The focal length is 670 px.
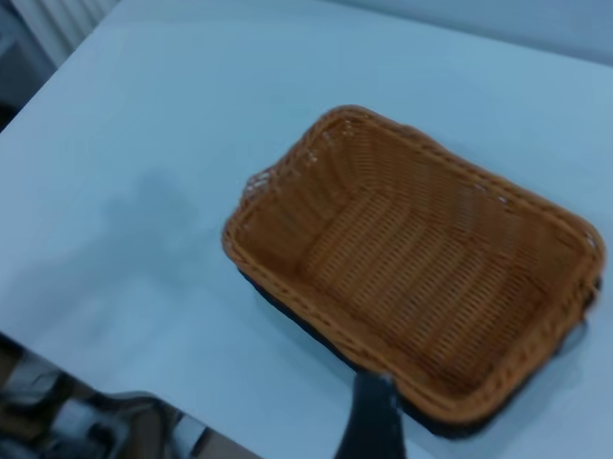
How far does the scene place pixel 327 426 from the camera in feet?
2.138

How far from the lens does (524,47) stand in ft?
2.741

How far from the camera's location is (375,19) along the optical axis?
90.9 cm

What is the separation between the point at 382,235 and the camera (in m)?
0.701

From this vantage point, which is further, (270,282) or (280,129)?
(280,129)

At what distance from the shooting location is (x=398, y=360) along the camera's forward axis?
0.627 metres

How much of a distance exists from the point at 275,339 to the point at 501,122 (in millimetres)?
356

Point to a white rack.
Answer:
(30, 12)

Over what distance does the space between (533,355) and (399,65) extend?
1.544 ft

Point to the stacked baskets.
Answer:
[418, 262]

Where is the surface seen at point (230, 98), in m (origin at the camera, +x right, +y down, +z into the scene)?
(-0.100, -0.175, 0.901)

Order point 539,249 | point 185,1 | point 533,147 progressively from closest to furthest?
1. point 539,249
2. point 533,147
3. point 185,1

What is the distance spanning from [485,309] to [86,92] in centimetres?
64.8

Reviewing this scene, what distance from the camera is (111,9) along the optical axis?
1.102 metres

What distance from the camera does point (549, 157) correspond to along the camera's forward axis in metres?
0.743

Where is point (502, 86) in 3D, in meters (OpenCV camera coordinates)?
(0.231, -0.169, 0.806)

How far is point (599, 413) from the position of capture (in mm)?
602

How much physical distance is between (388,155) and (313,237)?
119 mm

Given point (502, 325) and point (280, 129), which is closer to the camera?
point (502, 325)
